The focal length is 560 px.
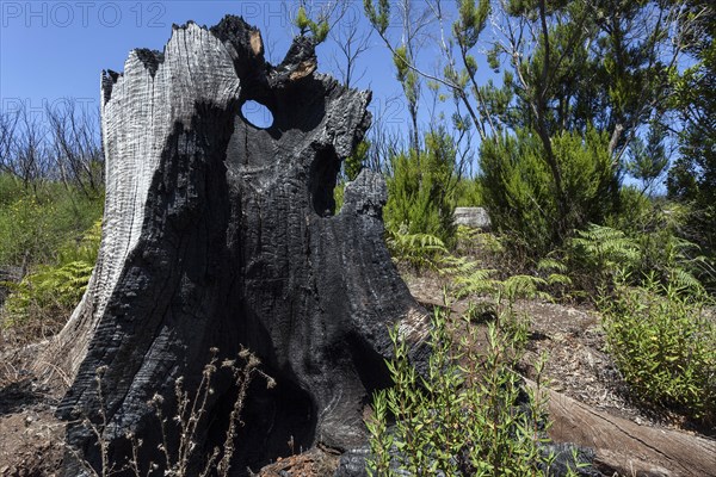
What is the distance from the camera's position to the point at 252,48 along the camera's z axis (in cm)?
326

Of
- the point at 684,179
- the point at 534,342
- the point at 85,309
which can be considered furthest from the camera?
the point at 684,179

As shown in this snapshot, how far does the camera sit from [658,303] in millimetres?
3912

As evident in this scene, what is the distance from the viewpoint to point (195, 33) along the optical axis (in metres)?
3.04

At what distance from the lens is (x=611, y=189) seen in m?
8.00

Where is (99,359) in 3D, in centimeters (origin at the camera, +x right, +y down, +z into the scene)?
(-116, 55, 252)

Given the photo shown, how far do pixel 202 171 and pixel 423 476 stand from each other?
172cm

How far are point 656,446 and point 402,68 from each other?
1093cm

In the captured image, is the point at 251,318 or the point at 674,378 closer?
the point at 251,318

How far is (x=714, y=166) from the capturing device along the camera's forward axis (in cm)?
685

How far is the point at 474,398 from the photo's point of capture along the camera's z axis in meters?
1.99

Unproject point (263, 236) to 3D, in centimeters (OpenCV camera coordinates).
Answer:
(-51, -1, 300)

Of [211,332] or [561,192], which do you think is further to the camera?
[561,192]

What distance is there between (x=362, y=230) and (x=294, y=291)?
0.49 metres

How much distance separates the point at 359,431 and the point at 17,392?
205cm

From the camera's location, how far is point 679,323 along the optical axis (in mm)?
3662

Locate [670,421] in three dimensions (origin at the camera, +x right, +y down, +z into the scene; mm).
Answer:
(2073, 1217, 3711)

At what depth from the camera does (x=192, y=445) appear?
85.4 inches

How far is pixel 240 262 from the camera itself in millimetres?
2965

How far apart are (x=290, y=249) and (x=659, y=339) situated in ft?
8.16

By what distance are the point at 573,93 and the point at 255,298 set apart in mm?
11475

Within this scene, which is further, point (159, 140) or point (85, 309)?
point (85, 309)

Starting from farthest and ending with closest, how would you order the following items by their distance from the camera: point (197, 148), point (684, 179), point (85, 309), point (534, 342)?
point (684, 179) > point (534, 342) > point (85, 309) > point (197, 148)
